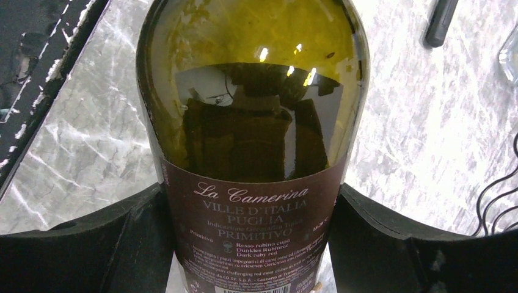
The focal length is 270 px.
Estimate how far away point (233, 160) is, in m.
0.067
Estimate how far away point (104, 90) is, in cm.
16.3
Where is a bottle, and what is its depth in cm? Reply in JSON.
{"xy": [252, 65], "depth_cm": 6.2}
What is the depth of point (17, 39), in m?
0.143
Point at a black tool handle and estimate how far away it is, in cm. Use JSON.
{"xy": [443, 21], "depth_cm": 24.6}
